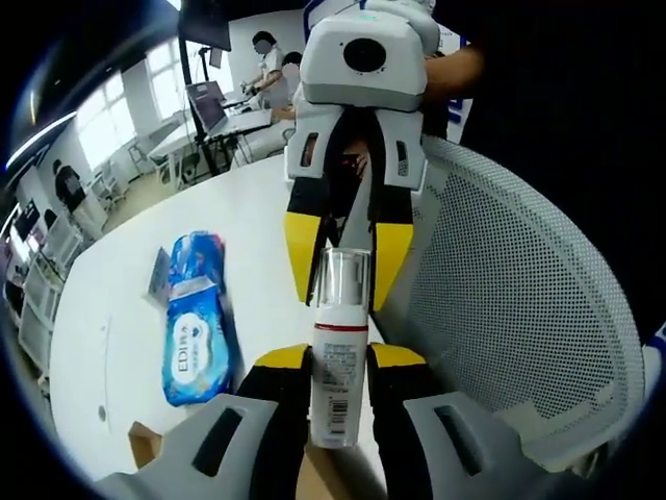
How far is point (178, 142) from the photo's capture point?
1406mm

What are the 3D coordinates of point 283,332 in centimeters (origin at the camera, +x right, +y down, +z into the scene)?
(-7.9, 11.7, 28.0)

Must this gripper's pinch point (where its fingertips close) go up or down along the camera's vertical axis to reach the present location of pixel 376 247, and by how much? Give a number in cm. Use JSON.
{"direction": "up", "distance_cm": 5.1}

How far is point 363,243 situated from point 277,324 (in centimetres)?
17.2

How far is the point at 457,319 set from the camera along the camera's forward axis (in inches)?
8.09

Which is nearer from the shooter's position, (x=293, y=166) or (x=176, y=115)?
(x=293, y=166)

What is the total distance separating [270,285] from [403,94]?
12.35 inches

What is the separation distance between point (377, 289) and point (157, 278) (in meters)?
0.40

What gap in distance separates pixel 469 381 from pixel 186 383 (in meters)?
0.34

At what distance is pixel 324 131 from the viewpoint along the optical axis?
125 mm

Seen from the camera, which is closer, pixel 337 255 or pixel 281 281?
pixel 337 255

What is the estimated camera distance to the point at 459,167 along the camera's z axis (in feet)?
0.64

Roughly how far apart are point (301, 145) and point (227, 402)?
5.37 inches

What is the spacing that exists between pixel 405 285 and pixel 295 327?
0.520 feet

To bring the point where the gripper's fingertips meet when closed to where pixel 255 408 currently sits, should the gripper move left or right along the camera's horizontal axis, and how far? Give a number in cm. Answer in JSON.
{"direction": "left", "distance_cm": 2.5}

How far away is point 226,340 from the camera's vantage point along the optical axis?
246mm

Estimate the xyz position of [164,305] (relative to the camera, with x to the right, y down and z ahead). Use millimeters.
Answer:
(-316, 104, 291)

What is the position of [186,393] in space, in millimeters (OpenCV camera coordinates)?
(-194, 184, 179)

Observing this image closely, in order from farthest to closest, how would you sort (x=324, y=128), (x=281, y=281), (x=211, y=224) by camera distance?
(x=211, y=224) → (x=281, y=281) → (x=324, y=128)

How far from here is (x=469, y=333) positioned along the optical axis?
191 mm

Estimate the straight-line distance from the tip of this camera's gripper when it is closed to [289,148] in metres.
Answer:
0.12

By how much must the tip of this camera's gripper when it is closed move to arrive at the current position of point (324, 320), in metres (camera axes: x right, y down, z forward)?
(-0.006, -0.015, -0.021)

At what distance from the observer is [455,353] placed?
0.20 m

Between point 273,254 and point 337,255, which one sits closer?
point 337,255

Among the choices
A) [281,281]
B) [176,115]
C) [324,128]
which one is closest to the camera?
[324,128]

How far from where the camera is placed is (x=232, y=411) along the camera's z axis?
0.167 ft

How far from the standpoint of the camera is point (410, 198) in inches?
4.66
